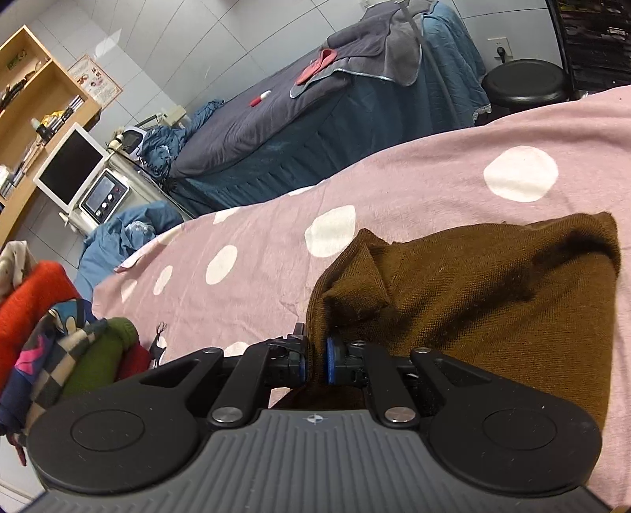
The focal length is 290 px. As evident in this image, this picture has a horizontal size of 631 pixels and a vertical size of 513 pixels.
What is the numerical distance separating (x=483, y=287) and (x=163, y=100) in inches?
104.57

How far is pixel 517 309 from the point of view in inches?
5.06

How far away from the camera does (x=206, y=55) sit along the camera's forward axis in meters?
1.47

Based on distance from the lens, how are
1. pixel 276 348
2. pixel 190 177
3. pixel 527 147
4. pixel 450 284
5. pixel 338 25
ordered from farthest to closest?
pixel 190 177 > pixel 338 25 > pixel 527 147 > pixel 450 284 > pixel 276 348

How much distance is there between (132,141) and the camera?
1571 millimetres

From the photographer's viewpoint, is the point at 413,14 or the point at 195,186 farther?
the point at 195,186

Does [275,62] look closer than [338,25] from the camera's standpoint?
No

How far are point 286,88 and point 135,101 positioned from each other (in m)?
1.90

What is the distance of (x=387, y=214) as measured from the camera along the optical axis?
0.878ft

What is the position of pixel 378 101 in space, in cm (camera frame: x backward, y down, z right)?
(-60.1, -35.3, 14.0)

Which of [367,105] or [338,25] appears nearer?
[367,105]

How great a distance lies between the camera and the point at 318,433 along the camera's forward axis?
0.05m

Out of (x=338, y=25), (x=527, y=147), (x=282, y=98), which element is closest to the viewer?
(x=527, y=147)

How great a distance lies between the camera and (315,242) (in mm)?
312

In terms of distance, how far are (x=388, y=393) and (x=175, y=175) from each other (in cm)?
156.6

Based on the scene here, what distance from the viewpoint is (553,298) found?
4.63 inches

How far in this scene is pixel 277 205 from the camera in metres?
0.42

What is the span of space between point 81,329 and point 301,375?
0.37 meters

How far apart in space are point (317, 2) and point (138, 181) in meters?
1.10

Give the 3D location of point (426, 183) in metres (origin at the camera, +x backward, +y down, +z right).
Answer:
(-0.262, -0.068, 0.104)

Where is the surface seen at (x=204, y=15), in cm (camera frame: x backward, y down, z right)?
(-116.7, -137.1, -64.0)

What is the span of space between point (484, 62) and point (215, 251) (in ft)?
3.92

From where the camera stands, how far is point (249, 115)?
3.181ft
